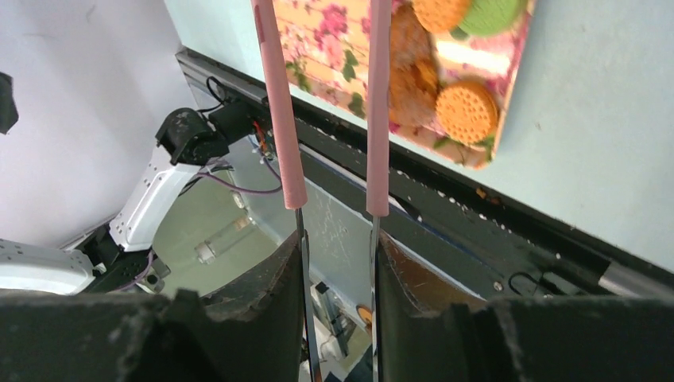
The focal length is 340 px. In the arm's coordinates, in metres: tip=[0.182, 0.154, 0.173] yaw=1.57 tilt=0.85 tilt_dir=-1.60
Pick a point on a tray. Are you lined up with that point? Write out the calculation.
Tray: pixel (323, 25)
Going straight down, the gripper lands at: (533, 86)
Offset right in the picture ~ -0.202 m
Offset up in the picture ~ -0.022 m (measured in the arm's xy plane; from this camera angle, the point appears above the landing spot)
Picture right, in the arm's axes = (cos(yaw), sin(yaw)) = (cos(1.57), sin(1.57)) = (0.001, 1.000)
Picture up, in the arm's axes = (-sin(yaw), cos(yaw)) = (-1.000, 0.001)
Move = offset right * picture right + offset up * picture up = -0.202 * (0.001, 1.000) + (-0.022) * (-1.000, 0.001) = (0.022, -0.202) m
Goal = tip + move = (0.182, 0.154) + (0.022, -0.202) = (0.204, -0.048) m
Length of the move = sqrt(0.022**2 + (-0.202)**2) = 0.203 m
Lined up (within 0.02 m)? 0.203 >= 0.02, so no
